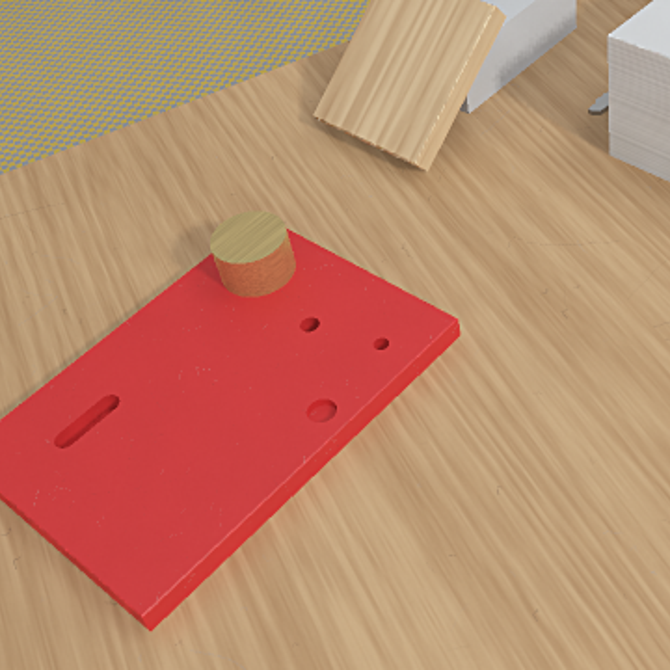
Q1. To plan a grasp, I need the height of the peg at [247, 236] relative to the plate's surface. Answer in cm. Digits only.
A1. 1.9

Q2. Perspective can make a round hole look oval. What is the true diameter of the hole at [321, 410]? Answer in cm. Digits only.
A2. 1.2

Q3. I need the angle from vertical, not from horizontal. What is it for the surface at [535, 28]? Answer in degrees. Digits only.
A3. 0

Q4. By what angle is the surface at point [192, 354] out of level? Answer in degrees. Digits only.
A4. 0

